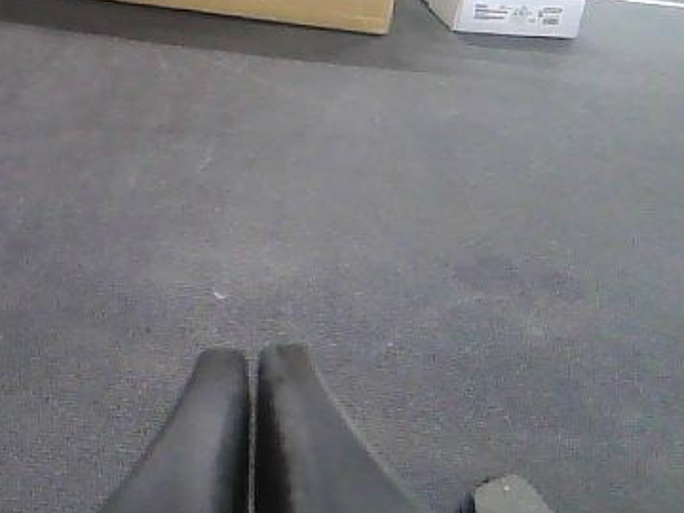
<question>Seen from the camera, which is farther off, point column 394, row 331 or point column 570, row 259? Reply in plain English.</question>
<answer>Point column 570, row 259 is the more distant one.</answer>
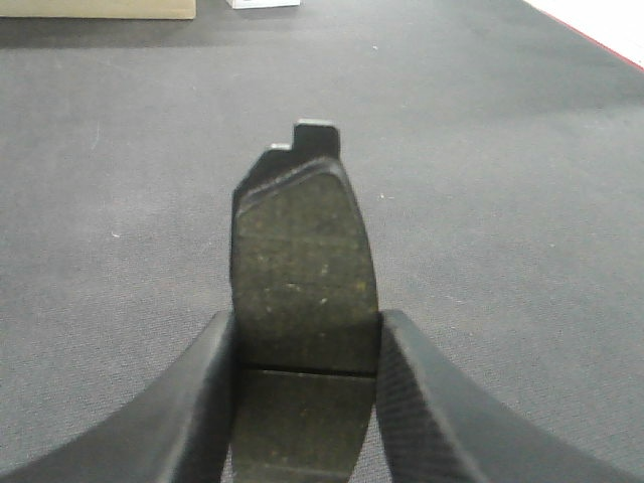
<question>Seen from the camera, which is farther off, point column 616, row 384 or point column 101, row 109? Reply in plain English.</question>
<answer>Point column 101, row 109 is the more distant one.</answer>
